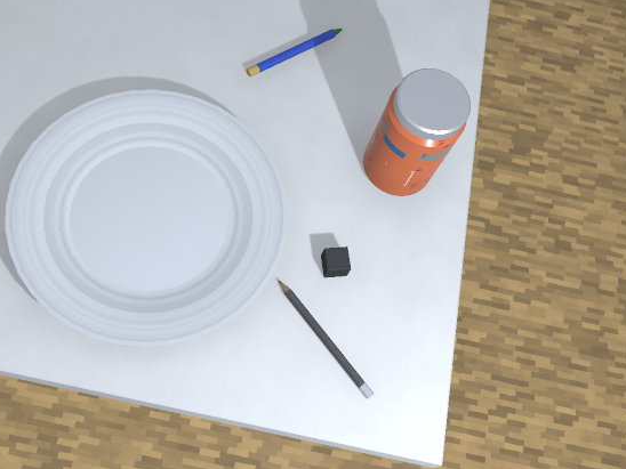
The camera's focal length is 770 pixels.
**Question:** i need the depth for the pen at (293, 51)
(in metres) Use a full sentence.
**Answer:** The picture puts the pen at (293, 51) at a depth of 0.821 metres.

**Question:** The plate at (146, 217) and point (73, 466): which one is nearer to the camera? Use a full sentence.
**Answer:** In the depth comparison of the plate at (146, 217) and point (73, 466), the closer one is the plate at (146, 217).

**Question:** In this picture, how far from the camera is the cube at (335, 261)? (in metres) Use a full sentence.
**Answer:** In this image, the depth of the cube at (335, 261) is roughly 0.725 metres.

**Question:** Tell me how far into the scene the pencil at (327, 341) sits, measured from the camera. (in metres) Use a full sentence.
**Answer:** From the look of it, the pencil at (327, 341) is 0.711 metres from the camera.

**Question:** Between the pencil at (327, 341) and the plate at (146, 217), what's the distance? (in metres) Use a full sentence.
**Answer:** The distance separating the pencil at (327, 341) and the plate at (146, 217) is roughly 0.208 metres.

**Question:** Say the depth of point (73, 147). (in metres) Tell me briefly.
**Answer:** From the lens, point (73, 147) is about 0.738 metres away.

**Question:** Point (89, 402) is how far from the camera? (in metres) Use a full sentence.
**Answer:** From the look of it, point (89, 402) is 1.364 metres from the camera.

